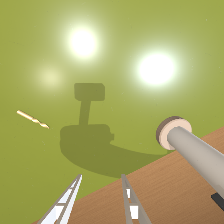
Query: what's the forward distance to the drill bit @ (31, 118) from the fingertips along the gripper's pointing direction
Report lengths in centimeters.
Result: 13.4 centimeters
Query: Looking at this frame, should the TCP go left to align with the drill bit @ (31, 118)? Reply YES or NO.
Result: YES
